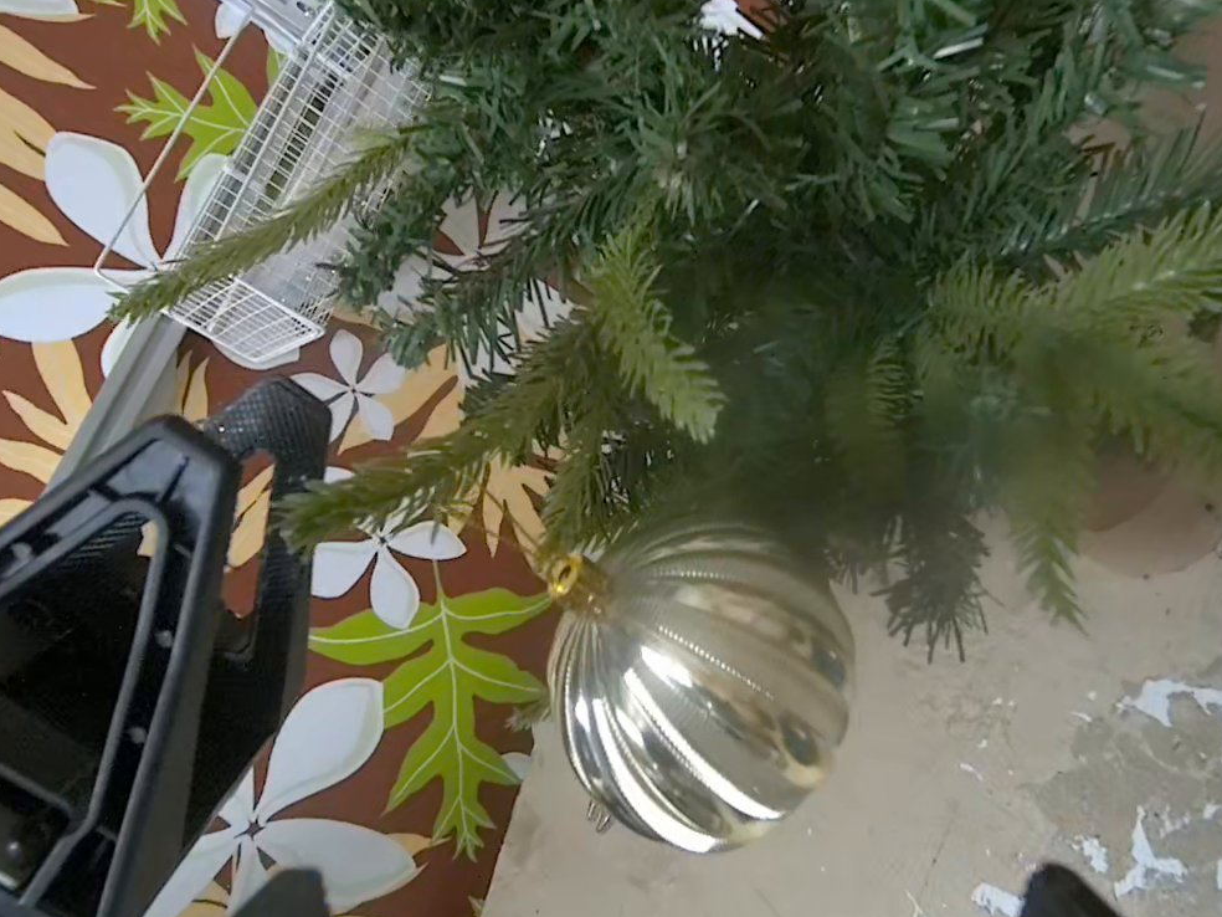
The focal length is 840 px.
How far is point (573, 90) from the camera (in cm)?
22.6
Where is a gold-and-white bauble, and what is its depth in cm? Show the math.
Location: (699, 669)
Opposite edges: (563, 723), (852, 643)
Apparent size = √((852 − 563)² + (723 − 643)²) = 300 px
Physical size ≈ 6.8 cm
Distance = focal length × physical size ÷ apparent size = 840 × 6.8 ÷ 300 = 19.0 cm
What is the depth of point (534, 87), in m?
0.224
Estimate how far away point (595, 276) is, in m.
0.210
